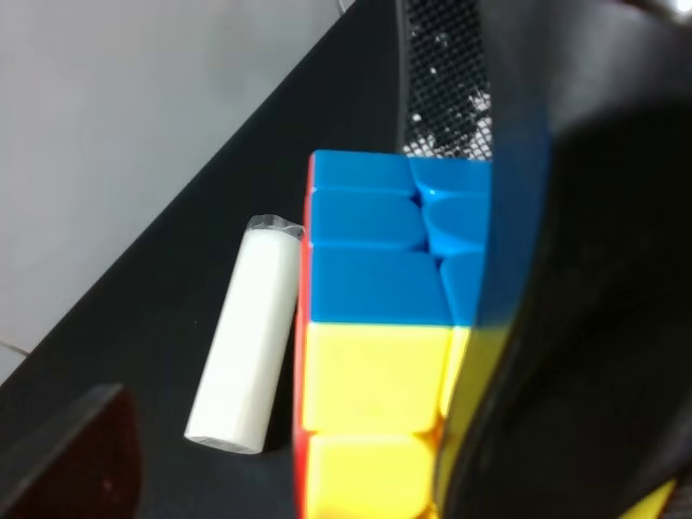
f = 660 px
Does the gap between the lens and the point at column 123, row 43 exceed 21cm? Yes
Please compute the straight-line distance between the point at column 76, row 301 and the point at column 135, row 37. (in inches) Roughly 8.7in
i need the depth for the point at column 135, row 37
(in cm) Roughly 49.7cm
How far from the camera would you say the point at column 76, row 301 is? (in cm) Roughly 55.4cm
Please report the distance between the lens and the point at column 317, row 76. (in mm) Roughly 586mm
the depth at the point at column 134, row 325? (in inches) Roughly 20.5in
